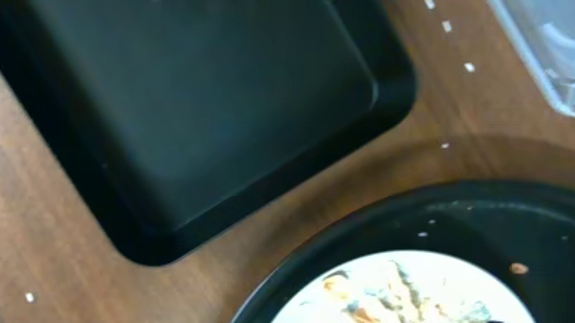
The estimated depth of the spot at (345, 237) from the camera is 29 cm.
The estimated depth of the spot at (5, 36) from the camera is 27 cm.
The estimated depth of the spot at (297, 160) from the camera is 30 cm.
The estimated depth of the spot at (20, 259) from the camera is 28 cm.
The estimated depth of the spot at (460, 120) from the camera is 31 cm.
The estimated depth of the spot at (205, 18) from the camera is 29 cm.
